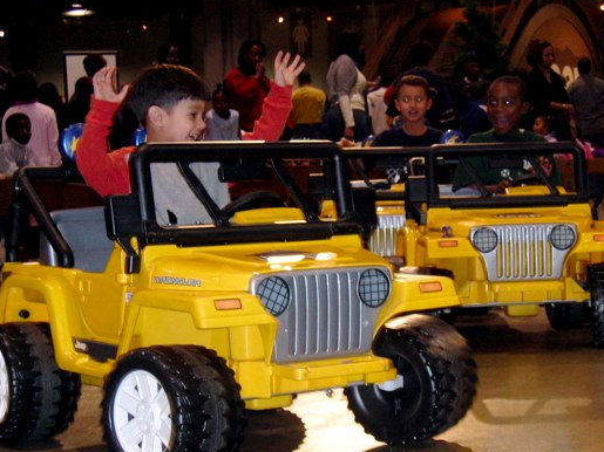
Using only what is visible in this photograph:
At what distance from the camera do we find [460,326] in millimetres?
8842

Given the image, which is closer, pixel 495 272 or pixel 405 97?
pixel 495 272

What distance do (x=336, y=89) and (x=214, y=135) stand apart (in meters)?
1.89

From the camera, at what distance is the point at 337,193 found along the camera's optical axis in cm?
558

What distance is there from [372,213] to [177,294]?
1.15 metres

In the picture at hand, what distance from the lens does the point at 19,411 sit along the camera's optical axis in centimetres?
550

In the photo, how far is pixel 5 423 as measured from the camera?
5.53 meters

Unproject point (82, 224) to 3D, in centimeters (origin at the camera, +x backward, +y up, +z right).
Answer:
(-601, 1, -96)

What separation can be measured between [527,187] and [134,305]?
12.9ft

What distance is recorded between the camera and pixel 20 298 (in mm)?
6039

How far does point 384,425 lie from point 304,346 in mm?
611

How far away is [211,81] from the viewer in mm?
33235

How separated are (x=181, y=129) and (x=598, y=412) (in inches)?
85.3

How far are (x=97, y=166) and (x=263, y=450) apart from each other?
1.37 meters

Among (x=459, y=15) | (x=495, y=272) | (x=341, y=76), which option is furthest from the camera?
(x=459, y=15)

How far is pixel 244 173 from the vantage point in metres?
5.37

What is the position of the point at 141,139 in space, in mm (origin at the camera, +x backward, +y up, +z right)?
(-7878, 495, -923)

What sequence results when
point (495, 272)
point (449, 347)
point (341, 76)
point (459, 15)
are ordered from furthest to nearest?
point (459, 15), point (341, 76), point (495, 272), point (449, 347)

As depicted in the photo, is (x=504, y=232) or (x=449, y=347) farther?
(x=504, y=232)

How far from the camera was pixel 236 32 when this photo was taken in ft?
110

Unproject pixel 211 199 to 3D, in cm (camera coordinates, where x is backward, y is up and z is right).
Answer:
(-533, 10, -35)

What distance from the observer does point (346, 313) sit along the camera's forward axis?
197 inches

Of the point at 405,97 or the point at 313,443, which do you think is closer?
the point at 313,443
